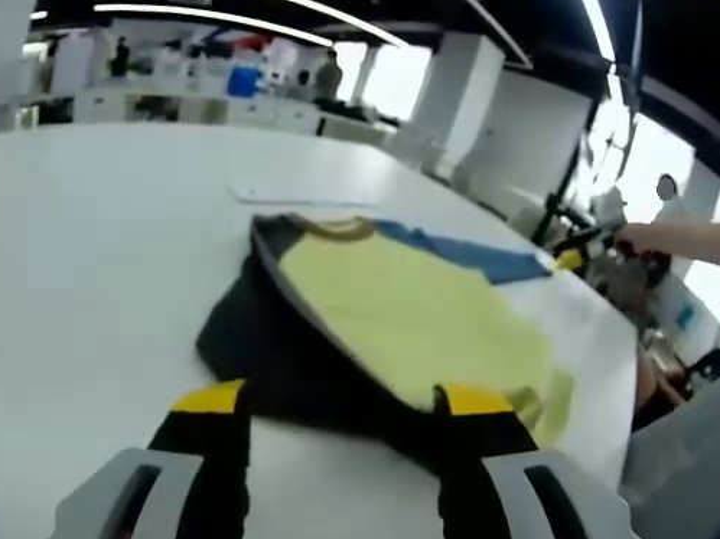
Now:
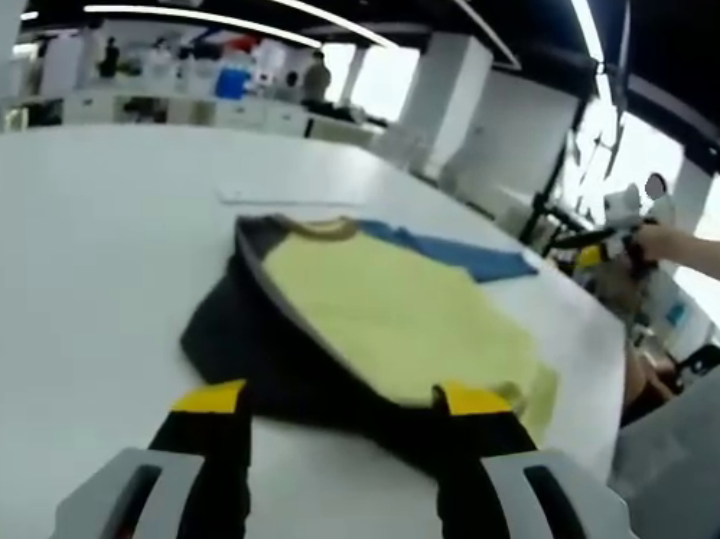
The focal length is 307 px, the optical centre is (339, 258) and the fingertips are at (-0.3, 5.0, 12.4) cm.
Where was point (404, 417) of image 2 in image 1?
[420, 421]
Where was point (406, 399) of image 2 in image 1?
[423, 404]
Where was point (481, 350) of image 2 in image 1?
[495, 354]
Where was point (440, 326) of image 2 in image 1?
[456, 328]
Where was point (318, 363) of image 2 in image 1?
[334, 366]
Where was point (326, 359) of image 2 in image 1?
[345, 362]
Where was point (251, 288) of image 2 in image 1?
[269, 289]
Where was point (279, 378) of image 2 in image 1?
[293, 380]
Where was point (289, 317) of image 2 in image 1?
[307, 319]
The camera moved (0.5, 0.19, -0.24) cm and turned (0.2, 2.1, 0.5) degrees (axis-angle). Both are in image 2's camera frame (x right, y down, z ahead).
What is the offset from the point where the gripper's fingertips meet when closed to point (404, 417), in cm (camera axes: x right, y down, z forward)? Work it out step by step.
In image 1: (420, 421)
Lens distortion: too large to triangulate
Estimated depth ~ 18.2 cm
Right of the camera ~ 4.3 cm
Down from the camera ~ 10.6 cm
From the fingertips = (right, down, depth) - fingertips = (4.3, 10.6, 18.2) - (-0.3, 5.0, 12.4) = (4.6, 5.6, 5.8) cm
Would closing now pinch that exact spot? no
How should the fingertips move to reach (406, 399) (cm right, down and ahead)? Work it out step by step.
In image 1: (423, 404)
Lens distortion: too large to triangulate
Estimated depth ~ 18.1 cm
Right of the camera ~ 4.3 cm
Down from the camera ~ 9.2 cm
From the fingertips = (right, down, depth) - fingertips = (4.3, 9.2, 18.1) - (-0.3, 5.0, 12.4) = (4.6, 4.2, 5.7) cm
Would closing now pinch that exact spot? no
